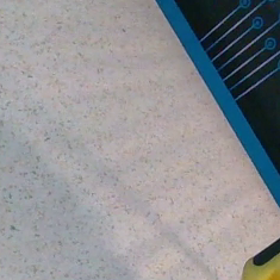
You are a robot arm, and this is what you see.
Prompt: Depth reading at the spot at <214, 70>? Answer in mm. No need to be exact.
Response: 747

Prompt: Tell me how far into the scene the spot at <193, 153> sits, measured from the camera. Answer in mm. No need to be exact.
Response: 586

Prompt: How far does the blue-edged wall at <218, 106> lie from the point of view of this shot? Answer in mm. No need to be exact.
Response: 683

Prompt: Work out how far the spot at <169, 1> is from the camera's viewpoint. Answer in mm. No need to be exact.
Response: 763

